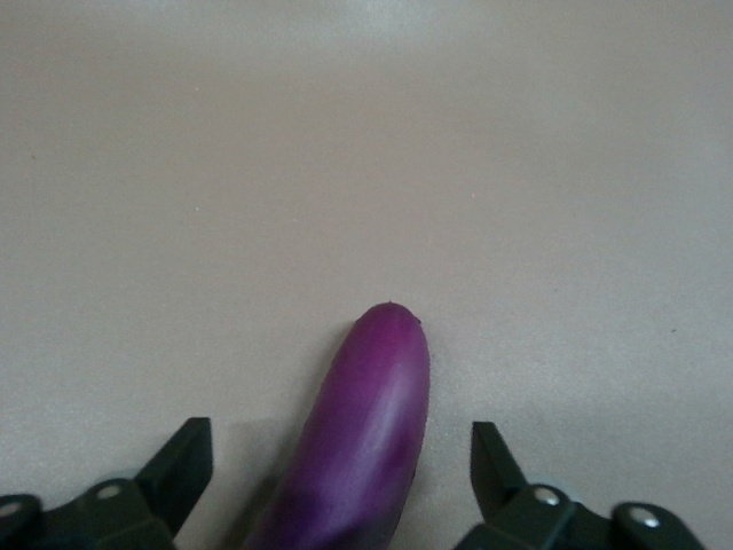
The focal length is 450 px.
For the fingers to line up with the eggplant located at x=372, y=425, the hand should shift 1.1 cm to the right.
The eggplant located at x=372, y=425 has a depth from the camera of 13.7 cm.
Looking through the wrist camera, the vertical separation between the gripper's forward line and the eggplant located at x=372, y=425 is 1.9 cm up.
